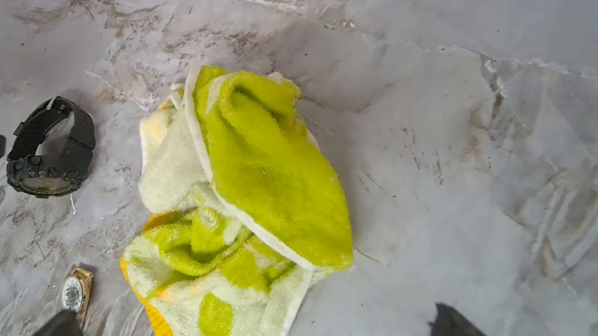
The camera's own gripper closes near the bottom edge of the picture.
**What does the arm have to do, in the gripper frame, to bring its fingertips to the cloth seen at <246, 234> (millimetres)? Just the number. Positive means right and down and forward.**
(-9, 78, 118)

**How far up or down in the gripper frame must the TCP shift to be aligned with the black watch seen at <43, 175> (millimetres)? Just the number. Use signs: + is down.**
76

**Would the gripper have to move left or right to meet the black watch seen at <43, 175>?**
left

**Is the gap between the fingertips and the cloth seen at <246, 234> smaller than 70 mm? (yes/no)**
no

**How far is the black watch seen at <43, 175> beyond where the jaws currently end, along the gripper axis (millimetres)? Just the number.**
177

